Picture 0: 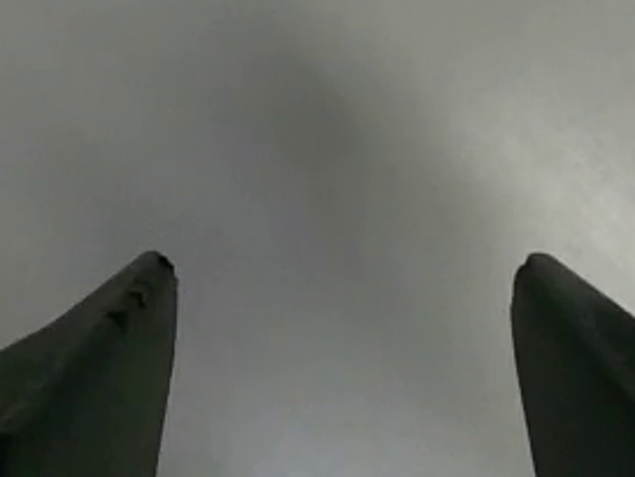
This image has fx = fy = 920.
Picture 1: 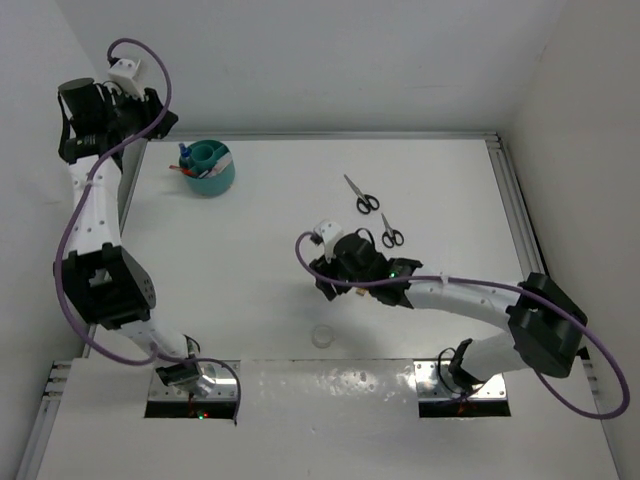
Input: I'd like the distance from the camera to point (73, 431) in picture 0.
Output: 95 millimeters
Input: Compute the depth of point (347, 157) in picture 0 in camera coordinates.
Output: 245 millimeters
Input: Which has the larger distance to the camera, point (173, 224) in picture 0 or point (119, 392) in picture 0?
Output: Point (173, 224) in picture 0
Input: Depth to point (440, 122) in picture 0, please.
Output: 241 millimeters
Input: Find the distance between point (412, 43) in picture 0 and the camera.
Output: 240 millimeters
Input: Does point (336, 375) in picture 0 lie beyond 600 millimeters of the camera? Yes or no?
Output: No
